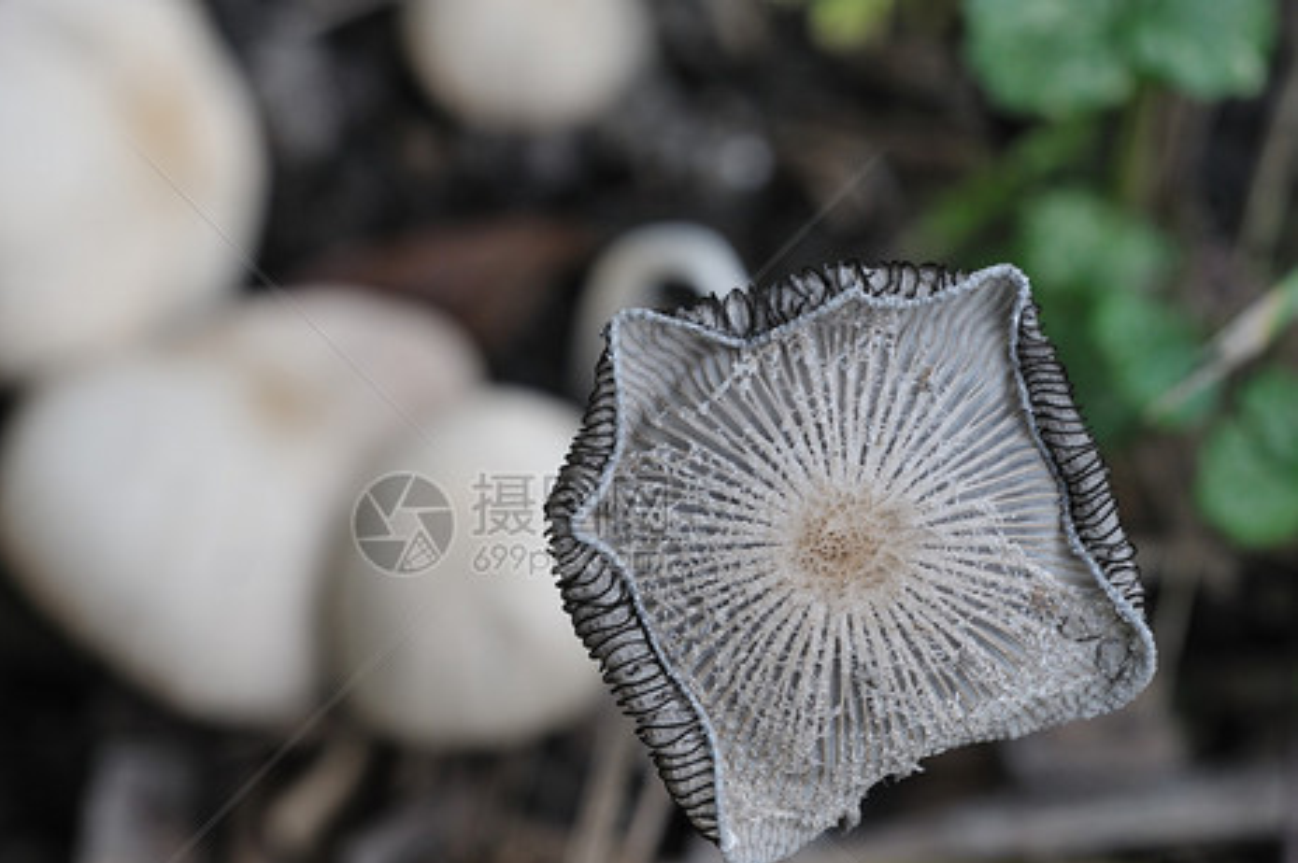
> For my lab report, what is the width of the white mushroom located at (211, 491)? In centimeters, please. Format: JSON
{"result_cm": 3.2}
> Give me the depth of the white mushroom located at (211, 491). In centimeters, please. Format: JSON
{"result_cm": 22.3}
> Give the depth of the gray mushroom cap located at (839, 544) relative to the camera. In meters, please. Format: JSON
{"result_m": 0.144}
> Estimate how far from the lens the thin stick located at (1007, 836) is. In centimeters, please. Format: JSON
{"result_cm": 22.4}
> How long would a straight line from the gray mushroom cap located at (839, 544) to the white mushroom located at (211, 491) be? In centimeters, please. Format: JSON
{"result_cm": 9.0}
